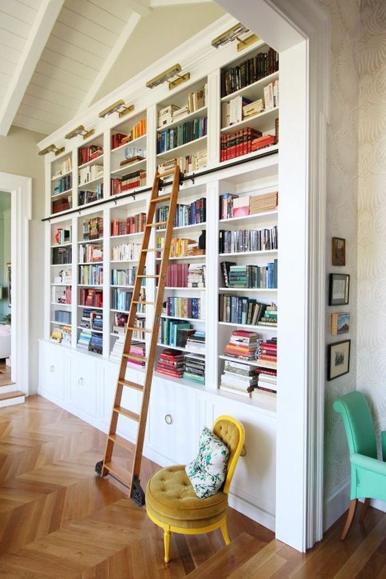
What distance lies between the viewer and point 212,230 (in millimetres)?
2896

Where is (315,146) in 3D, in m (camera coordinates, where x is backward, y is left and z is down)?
(-2.10, -0.70, -0.82)

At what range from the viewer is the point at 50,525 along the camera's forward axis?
2.39 m

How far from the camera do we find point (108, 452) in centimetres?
300

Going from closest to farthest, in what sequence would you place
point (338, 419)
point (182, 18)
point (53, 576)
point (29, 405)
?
point (53, 576) → point (338, 419) → point (182, 18) → point (29, 405)

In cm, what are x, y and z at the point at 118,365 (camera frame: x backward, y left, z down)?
(-377, 77, 77)

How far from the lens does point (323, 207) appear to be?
214 centimetres

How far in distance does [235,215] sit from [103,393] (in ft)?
7.82

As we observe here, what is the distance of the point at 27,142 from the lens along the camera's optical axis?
197 inches

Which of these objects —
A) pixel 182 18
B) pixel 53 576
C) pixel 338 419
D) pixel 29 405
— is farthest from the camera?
pixel 29 405

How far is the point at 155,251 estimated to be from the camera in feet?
11.1

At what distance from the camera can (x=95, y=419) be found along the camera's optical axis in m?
4.04

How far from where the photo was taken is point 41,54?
156 inches

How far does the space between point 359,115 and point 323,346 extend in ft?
5.39

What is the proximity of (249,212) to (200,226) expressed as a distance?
0.63 meters

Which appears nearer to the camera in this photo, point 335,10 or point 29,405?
point 335,10

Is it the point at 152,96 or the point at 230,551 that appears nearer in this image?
the point at 230,551

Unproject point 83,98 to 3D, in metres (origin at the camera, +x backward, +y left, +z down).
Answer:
(-4.59, 1.37, -2.38)

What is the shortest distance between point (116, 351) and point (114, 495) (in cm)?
149

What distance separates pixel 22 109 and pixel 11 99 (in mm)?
404

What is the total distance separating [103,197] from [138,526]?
124 inches

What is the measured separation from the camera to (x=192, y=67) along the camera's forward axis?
302 cm
